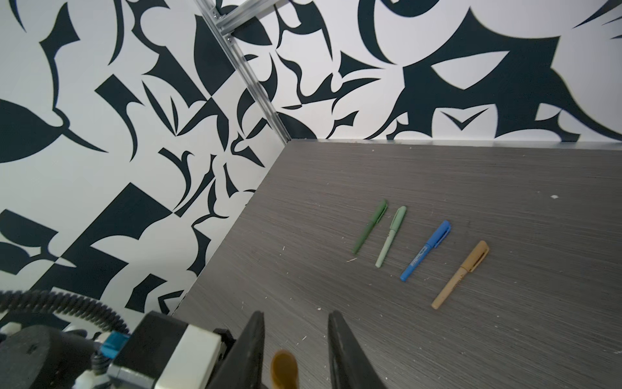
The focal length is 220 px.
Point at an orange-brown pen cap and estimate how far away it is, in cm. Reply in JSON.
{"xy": [478, 254], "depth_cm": 36.4}
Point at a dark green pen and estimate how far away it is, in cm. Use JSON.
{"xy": [376, 216], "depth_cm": 49.3}
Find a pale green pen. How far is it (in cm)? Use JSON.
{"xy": [398, 218], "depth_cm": 46.5}
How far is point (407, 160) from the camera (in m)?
0.55
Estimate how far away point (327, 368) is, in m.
0.38
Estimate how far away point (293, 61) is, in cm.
62.6
